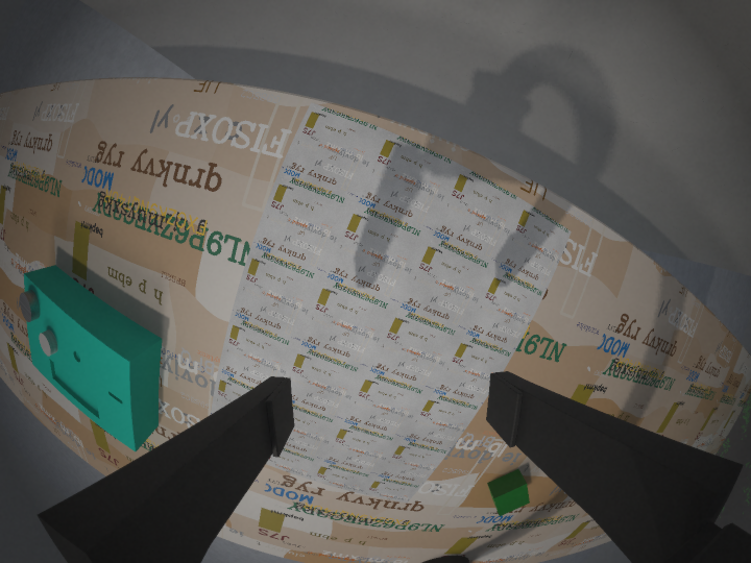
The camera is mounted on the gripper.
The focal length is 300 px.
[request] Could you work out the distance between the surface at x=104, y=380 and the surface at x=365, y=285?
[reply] 9.0 inches
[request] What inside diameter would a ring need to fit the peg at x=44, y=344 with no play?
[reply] 0.9 inches
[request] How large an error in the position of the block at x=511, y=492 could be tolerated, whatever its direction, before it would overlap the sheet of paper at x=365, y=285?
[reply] 2.7 inches
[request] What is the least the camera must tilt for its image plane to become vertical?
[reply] 78°
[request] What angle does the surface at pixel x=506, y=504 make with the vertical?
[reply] 90°
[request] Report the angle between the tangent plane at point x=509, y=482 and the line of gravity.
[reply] 0°
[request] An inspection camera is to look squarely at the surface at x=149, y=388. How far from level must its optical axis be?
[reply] 0°
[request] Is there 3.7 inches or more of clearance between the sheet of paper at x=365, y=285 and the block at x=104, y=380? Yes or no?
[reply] no
